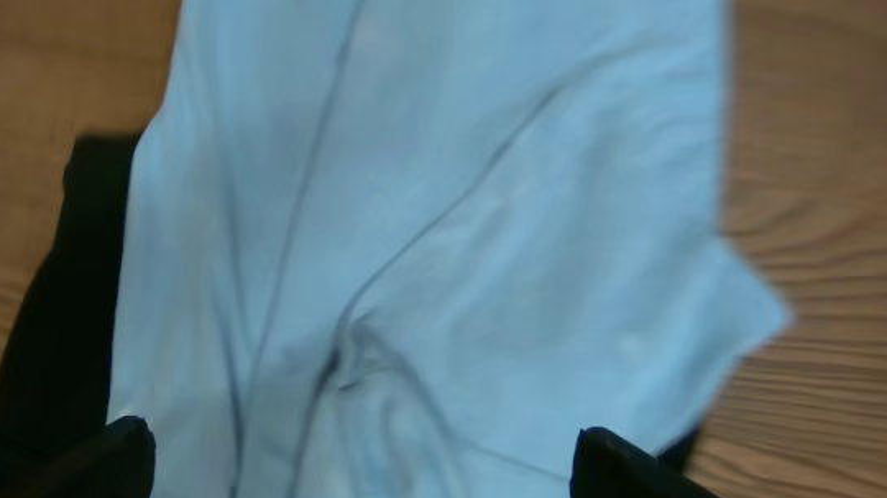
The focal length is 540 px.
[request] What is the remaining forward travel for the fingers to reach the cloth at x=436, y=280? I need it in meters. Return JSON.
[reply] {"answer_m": 0.127}
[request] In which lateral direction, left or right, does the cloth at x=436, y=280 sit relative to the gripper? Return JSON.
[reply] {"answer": "right"}
